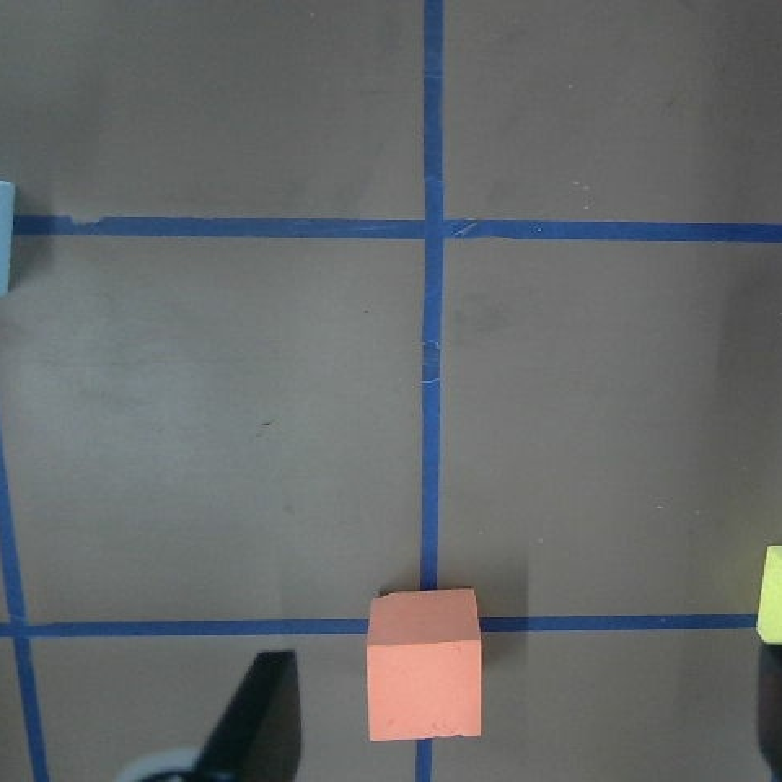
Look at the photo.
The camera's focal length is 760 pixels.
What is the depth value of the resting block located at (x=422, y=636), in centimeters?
Roughly 40.9 cm from the viewpoint.
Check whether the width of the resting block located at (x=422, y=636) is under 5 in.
Yep
